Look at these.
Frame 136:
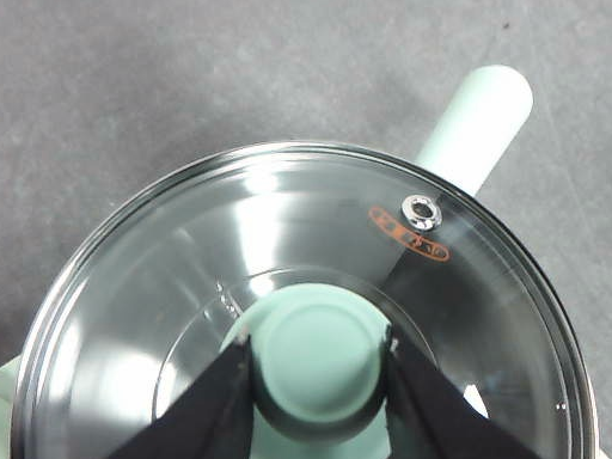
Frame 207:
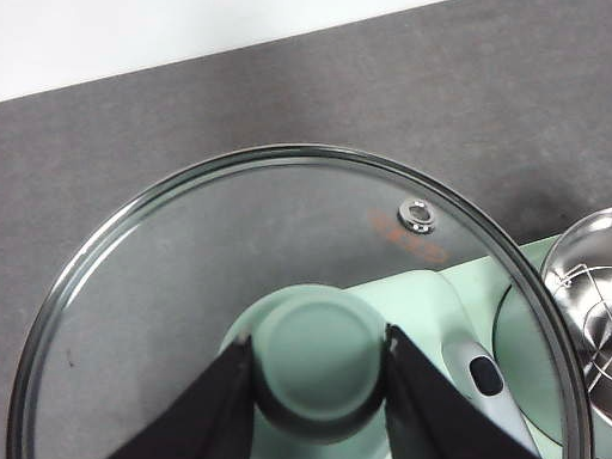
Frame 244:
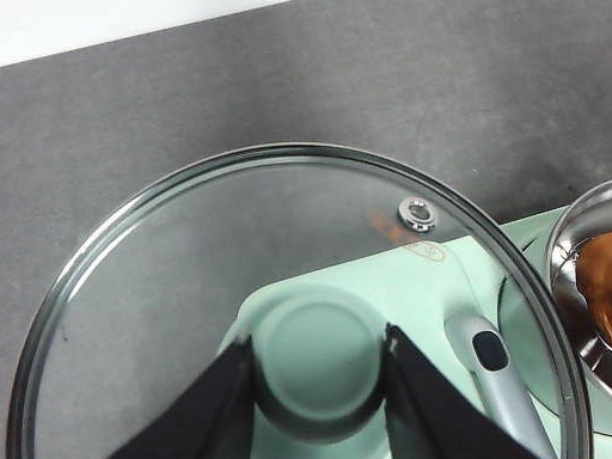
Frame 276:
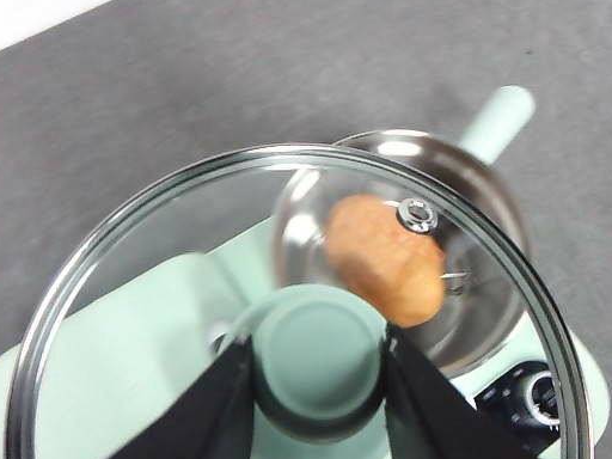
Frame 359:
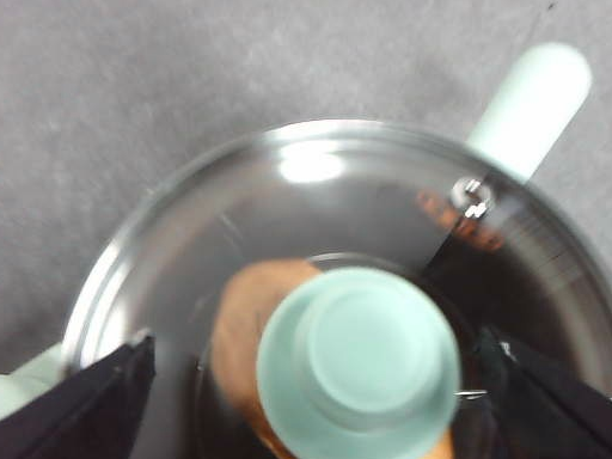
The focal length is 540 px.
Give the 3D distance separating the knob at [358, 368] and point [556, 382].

0.038 m

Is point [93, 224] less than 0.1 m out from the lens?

no

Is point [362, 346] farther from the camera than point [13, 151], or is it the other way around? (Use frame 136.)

point [13, 151]

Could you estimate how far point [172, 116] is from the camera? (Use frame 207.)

0.554 m

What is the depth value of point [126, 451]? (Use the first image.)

0.079 m

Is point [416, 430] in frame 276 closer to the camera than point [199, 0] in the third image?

yes

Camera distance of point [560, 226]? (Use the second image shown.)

0.507 m

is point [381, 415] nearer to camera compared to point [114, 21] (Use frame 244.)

yes

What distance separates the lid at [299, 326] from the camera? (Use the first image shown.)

0.116 m

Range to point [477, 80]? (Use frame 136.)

0.233 m

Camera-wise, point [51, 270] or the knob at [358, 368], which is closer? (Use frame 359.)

the knob at [358, 368]

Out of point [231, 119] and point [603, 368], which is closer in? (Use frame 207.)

point [603, 368]

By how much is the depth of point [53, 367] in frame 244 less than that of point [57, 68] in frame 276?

0.377 m

